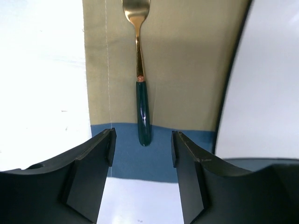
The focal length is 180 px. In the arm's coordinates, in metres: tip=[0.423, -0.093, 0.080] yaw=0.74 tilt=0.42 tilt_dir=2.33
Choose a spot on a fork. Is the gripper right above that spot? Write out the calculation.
Fork: at (139, 70)
Spot straight below the gripper: (144, 105)
Offset right in the picture ≈ -0.005 m
Offset up in the picture ≈ 0.039 m
Picture right, in the arm's axes = (cos(yaw), sin(yaw)) = (cos(0.74), sin(0.74)) = (0.738, 0.674)
Picture up, in the arm's axes = (-sin(yaw), cos(yaw)) = (-0.674, 0.738)
Move = offset right × picture right + offset up × picture up = -0.005 × (0.738, 0.674) + 0.039 × (-0.674, 0.738) = (-0.030, 0.025) m
Target = tip + move = (0.423, -0.093) + (-0.030, 0.025) = (0.393, -0.068) m
Length of the move = √((-0.030)² + 0.025²) = 0.039 m
Lined up (within 0.02 m)? 0.039 ≥ 0.02, so no
